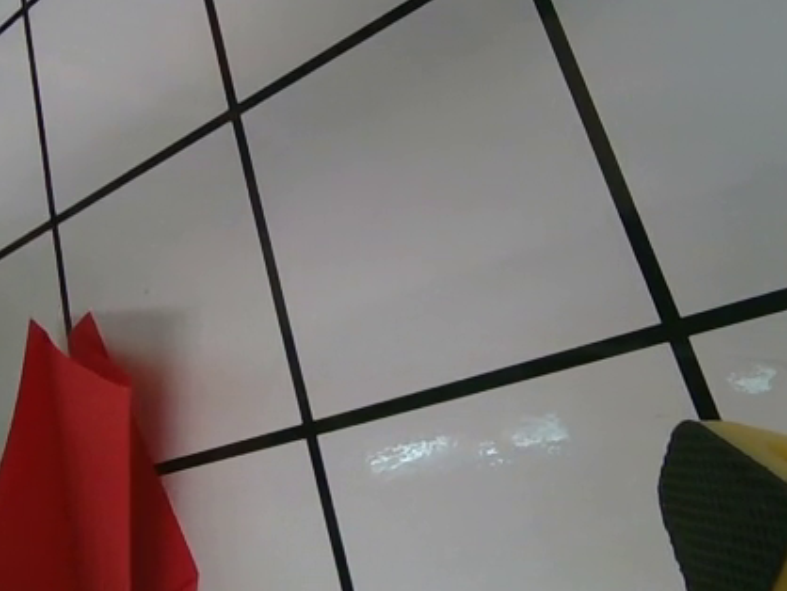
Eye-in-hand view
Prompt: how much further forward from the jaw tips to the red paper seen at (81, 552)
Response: Approx. 9.2 centimeters.

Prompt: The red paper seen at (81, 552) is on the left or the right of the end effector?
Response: Looks like left.

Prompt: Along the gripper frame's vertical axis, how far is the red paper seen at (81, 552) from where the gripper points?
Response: Move the gripper 13.6 centimeters down.

